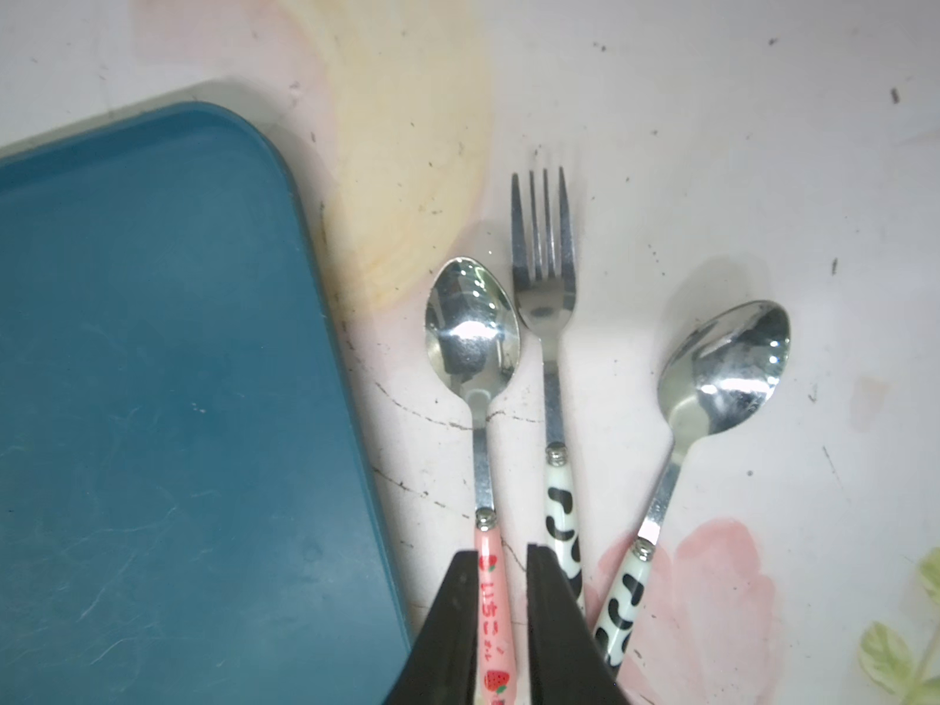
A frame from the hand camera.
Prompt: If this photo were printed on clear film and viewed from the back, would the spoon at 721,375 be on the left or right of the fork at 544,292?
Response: left

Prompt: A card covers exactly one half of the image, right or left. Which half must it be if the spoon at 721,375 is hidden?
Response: right

